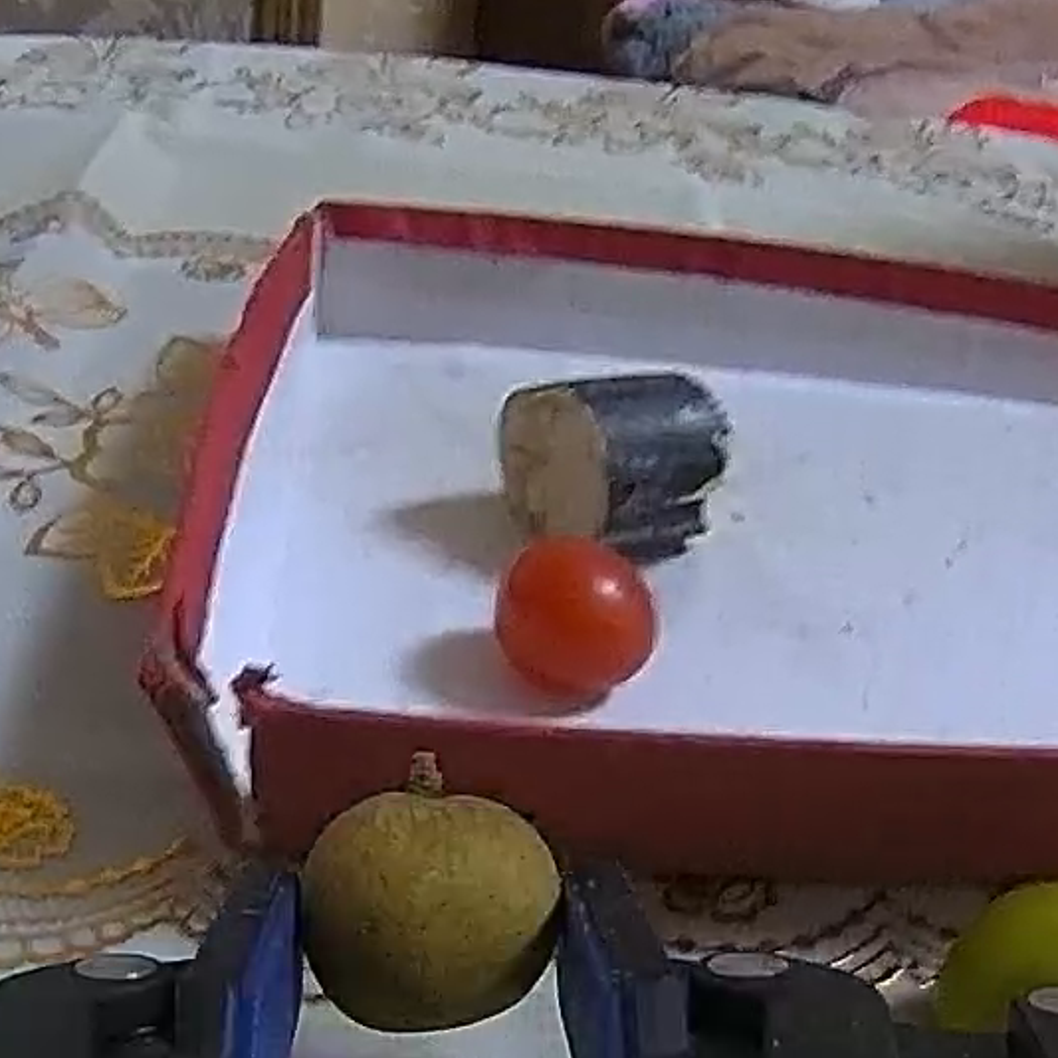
If the green fruit located at x=1041, y=936 rolls and bumps the red tomato located at x=579, y=623, does the red tomato located at x=579, y=623 get pushed right or left as the camera sees it? left
To shift a zoomed-in viewing window from the green fruit located at x=1041, y=936 over to the red tomato located at x=579, y=623, would the window move left or right? left
